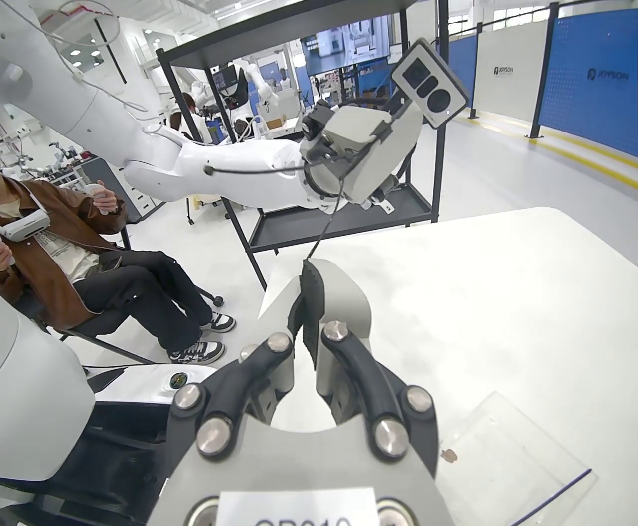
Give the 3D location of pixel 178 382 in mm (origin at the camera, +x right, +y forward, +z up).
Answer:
(-298, 534, -282)

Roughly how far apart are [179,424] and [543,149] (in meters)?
2.34

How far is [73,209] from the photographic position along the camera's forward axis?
805 mm

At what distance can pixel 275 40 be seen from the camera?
0.65 meters

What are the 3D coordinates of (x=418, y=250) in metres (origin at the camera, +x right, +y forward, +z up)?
(0.187, 0.432, 0.009)

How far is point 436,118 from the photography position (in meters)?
0.21

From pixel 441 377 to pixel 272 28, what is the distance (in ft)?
2.54

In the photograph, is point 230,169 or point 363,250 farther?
point 363,250

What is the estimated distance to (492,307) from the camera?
0.32 meters

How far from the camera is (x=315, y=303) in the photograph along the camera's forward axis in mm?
100

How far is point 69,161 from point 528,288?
3.58 meters

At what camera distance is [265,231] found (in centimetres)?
96.3

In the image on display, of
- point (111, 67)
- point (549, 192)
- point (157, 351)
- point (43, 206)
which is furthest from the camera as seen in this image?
point (111, 67)

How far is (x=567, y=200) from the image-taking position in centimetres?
112.9

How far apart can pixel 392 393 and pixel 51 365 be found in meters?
0.47

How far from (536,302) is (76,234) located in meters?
1.21

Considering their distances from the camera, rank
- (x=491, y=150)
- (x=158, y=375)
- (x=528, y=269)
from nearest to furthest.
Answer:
(x=528, y=269)
(x=158, y=375)
(x=491, y=150)

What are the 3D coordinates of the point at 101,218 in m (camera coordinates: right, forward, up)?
(-0.729, 0.818, 0.126)

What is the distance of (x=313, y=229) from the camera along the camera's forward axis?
3.033ft

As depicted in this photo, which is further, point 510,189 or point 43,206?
point 510,189

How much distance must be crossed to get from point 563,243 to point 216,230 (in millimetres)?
1861

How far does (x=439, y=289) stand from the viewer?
0.36 meters

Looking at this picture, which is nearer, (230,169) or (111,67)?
(230,169)
